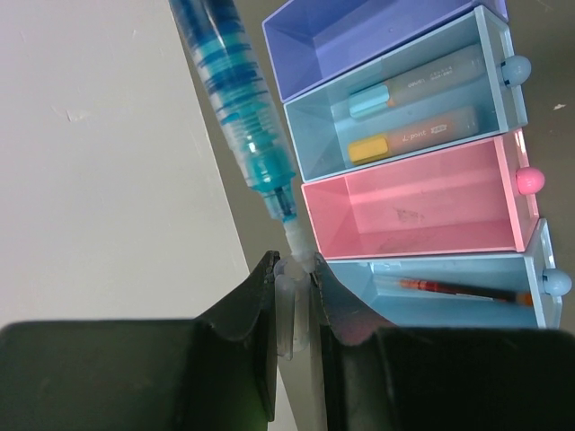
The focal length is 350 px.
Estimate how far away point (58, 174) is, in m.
0.37
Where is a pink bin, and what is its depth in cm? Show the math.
Pixel: (464, 197)
Edges: (317, 242), (542, 185)
Size in the image = √((542 - 317)² + (242 - 185)²) = 232 px
Actual size ≈ 18.0 cm
Distance = focal length · actual size / size in the image = 350 · 18.0 / 232 = 27.2 cm
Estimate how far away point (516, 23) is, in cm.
25.0
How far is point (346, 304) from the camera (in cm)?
8.9
